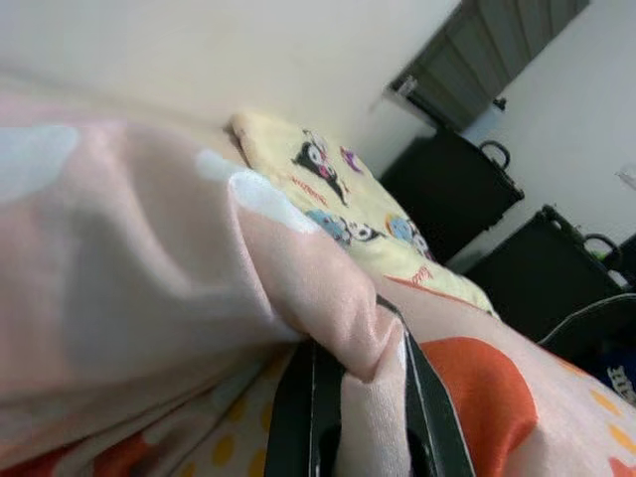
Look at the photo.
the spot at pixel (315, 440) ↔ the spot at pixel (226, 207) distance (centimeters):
4.4
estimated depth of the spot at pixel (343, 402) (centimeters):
7.1
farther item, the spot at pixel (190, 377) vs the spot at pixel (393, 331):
spot at pixel (190, 377)
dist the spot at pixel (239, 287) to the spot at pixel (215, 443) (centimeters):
4.3
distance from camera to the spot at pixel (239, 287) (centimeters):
7.8
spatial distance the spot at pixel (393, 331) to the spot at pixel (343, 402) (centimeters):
1.6
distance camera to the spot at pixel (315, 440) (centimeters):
6.6
